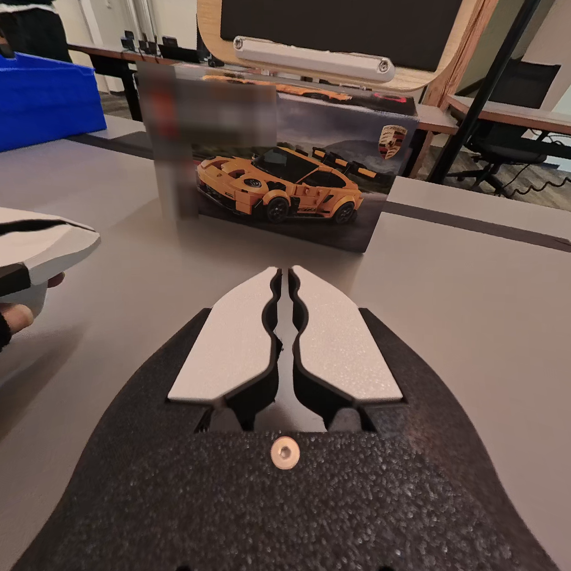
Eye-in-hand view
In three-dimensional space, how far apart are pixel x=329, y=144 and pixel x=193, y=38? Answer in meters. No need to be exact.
Somewhere around 5.26 meters.

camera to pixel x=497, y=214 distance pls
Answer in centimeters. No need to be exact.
I'd say 43 centimeters.

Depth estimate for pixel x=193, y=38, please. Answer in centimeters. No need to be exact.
Approximately 369 centimeters.

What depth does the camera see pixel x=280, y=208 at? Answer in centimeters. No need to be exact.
Roughly 28 centimeters from the viewpoint.

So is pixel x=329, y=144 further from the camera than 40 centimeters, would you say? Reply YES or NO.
NO.

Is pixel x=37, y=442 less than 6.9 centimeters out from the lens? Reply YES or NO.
NO.

